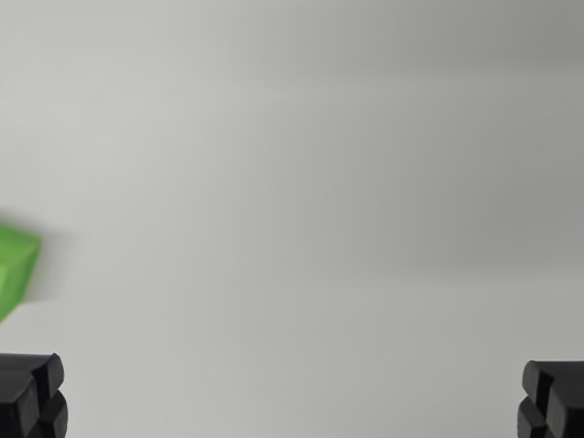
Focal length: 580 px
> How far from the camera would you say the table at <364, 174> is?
15.8 inches
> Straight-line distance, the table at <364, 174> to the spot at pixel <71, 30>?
8.4 inches
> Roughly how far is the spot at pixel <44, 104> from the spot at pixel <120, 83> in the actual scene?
2.1 inches
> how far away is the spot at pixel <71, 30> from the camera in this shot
14.9 inches
